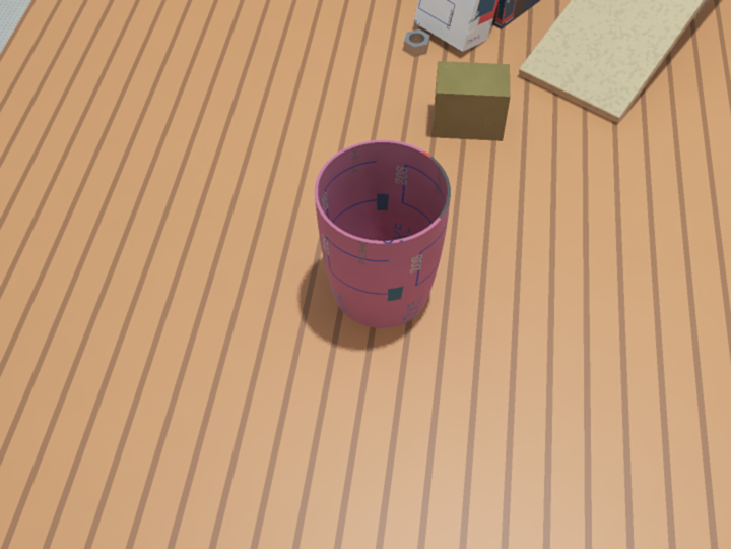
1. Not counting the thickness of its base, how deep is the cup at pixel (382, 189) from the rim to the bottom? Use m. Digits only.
0.078
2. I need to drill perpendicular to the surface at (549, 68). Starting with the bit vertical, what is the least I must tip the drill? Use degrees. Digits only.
16
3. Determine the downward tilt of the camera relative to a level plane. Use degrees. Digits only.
54
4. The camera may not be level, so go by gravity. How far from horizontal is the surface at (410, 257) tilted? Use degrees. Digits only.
89
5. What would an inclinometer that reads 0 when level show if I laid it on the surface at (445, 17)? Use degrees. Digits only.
77
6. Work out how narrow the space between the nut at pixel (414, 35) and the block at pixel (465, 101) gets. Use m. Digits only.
0.049
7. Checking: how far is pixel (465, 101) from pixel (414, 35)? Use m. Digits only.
0.098
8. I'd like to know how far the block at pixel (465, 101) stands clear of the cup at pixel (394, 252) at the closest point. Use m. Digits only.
0.087
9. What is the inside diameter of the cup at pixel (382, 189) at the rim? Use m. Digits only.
0.061
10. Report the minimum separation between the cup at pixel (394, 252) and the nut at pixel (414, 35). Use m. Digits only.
0.162
